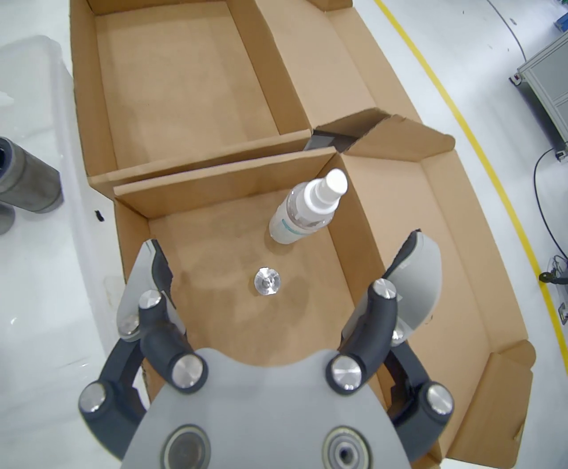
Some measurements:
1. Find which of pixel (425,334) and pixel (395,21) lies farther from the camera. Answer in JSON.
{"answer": "pixel (395,21)"}
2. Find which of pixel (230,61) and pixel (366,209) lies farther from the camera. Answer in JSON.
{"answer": "pixel (230,61)"}
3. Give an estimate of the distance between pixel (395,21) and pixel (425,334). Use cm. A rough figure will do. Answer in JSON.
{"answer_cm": 223}
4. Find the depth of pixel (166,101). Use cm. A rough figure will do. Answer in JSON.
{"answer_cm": 27}
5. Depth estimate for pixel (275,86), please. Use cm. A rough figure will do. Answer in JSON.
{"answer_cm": 26}
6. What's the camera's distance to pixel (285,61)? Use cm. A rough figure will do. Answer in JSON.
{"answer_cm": 23}
